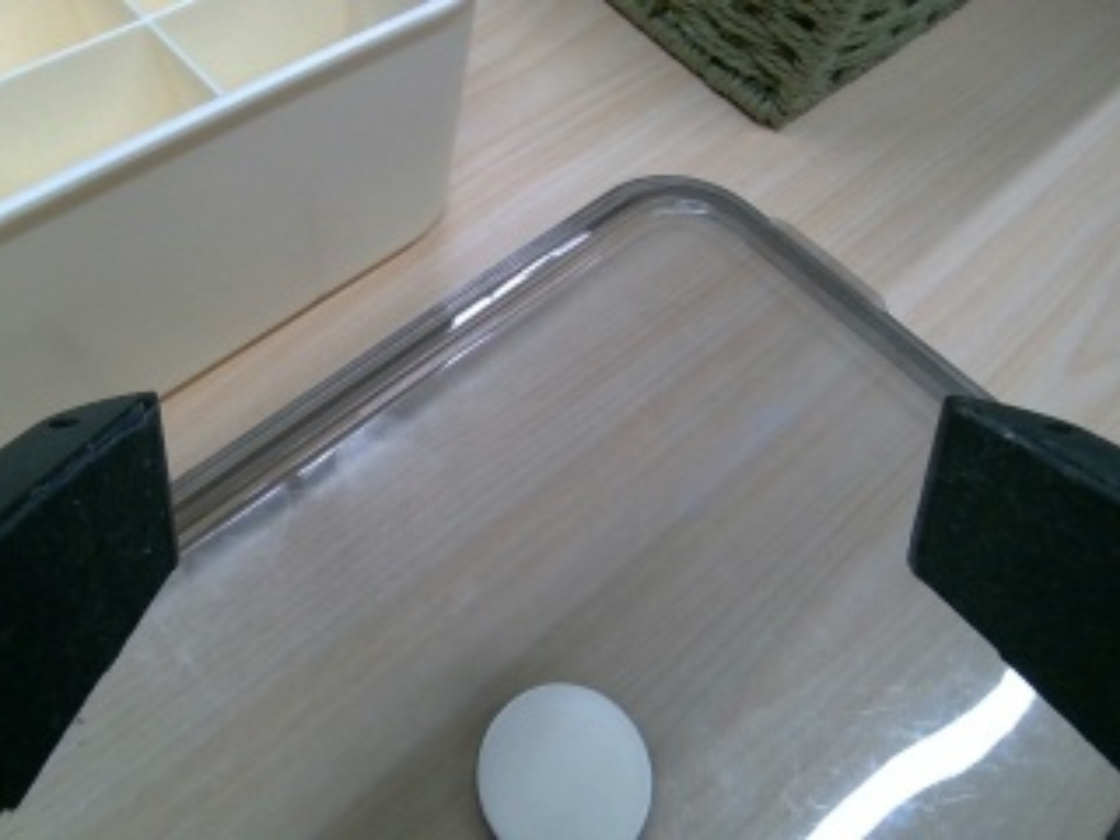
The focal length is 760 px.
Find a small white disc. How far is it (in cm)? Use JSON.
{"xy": [565, 778], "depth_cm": 14.9}
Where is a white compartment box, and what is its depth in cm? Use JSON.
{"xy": [75, 183], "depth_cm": 12.0}
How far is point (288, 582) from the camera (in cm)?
16.9
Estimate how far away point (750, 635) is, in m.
0.170
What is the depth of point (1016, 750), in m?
0.162
